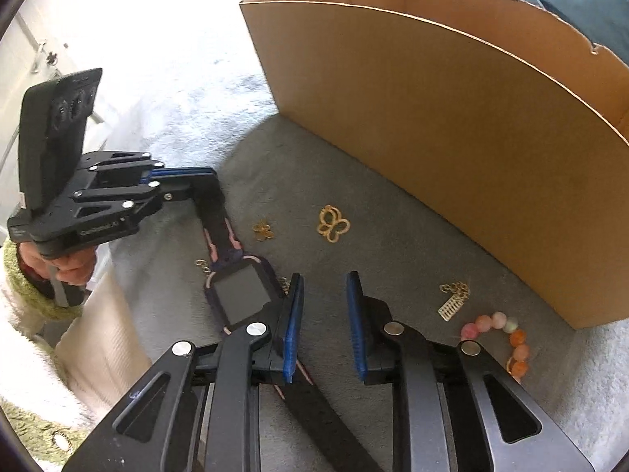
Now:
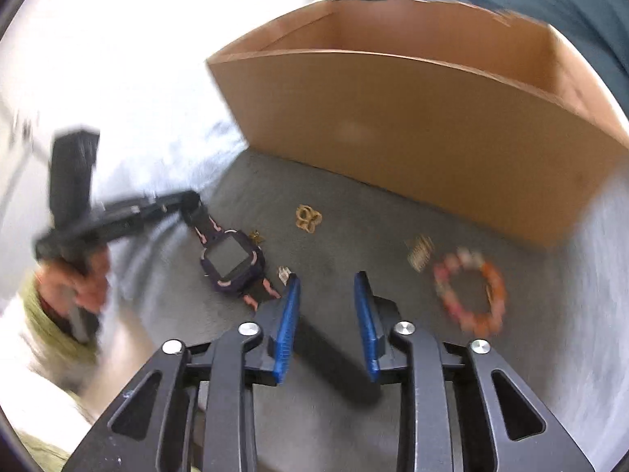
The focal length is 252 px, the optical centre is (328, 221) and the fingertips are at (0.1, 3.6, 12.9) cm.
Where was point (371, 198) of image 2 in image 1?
[409, 215]
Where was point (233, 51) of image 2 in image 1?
out of view
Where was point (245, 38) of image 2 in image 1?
out of view
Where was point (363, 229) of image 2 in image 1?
[394, 255]
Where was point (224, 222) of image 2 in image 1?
[232, 202]
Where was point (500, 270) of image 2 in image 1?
[529, 342]
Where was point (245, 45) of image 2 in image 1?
out of view
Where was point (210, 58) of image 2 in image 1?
out of view
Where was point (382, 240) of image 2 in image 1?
[414, 274]
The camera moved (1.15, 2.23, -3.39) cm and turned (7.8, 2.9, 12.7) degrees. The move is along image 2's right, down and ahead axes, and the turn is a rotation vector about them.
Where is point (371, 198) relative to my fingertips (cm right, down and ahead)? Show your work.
In image 1: (409, 215)
Lens distortion: small
Without the rotation = (409, 215) rotated by (-7.8, -2.9, -12.7) degrees = (396, 233)
Parallax in y = 233 - 198 = 35 px
Pixels from centre = 233 - 221 = 12 px
Depth = (focal length * move down - pixels from centre * move ahead) / parallax = (252 * 2.23 - 12 * (-3.39)) / 35 = (561.96 - (-40.68)) / 35 = 602.64 / 35 = 17.2 cm
Right of the camera = (x - centre x) * depth / focal length = (371 - 328) * 17.2 / 252 = 2.9 cm
Down from the camera = (y - centre y) * depth / focal length = (198 - 221) * 17.2 / 252 = -1.6 cm
From the fingertips = (right, down, depth) - fingertips = (2.9, -1.6, 17.2) - (0.1, 3.6, 12.9) = (2.8, -5.2, 4.3) cm
If I closed now, would that point be between the fingertips? no
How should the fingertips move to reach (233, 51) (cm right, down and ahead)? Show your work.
In image 1: out of view, so can't triangulate
Depth ≈ 17.1 cm
Right of the camera ≈ -8.4 cm
Down from the camera ≈ -14.8 cm
From the fingertips = (right, down, depth) - fingertips = (-8.4, -14.8, 17.1) - (0.1, 3.6, 12.9) = (-8.5, -18.4, 4.2) cm
If I closed now, would that point be between the fingertips? no
